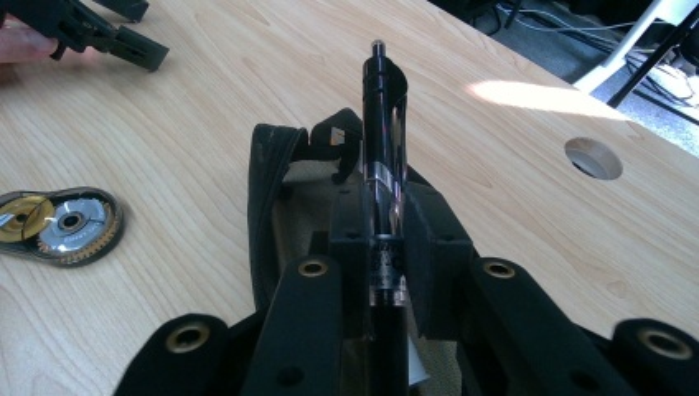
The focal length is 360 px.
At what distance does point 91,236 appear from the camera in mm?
203

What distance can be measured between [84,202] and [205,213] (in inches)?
2.67

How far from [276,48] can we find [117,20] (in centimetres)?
15.4

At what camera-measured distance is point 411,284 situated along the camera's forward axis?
90 mm

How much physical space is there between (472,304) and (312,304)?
0.03m

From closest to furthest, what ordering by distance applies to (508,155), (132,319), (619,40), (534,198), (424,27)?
(132,319), (534,198), (508,155), (424,27), (619,40)

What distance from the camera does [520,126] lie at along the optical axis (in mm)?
322

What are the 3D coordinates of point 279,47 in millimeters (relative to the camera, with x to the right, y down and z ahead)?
(-68, -147, 350)

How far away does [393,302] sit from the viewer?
9.3 cm

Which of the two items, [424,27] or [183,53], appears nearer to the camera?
[183,53]

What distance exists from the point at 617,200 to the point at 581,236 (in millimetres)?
58

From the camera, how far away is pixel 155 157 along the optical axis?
257 mm

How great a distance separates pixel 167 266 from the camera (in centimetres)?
21.1

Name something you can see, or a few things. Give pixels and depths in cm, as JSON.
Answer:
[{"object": "black pen", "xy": [384, 141], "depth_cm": 13.3}, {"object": "open pencil case", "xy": [272, 177], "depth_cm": 16.6}]

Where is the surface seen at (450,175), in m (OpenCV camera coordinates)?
(0.079, -0.017, 0.278)

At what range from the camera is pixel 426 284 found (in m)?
0.08

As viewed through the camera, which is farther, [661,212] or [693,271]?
[661,212]

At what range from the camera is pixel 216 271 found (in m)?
0.21
